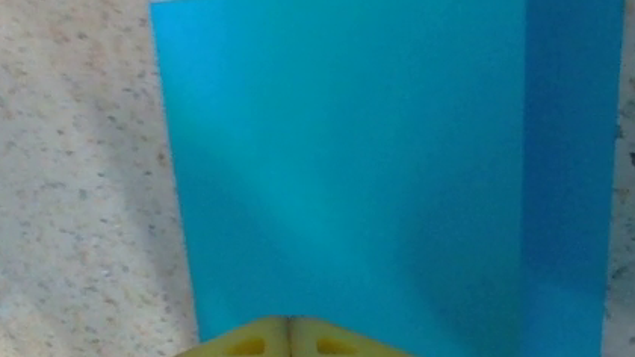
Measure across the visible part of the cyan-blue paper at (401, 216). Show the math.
Physical size ≈ 8.9 cm
Edges: (180, 202), (607, 229)
Apparent size = √((607 - 180)² + (229 - 202)²) = 428 px
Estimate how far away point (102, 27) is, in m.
0.170
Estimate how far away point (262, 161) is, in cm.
11.8
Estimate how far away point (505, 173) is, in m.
0.090
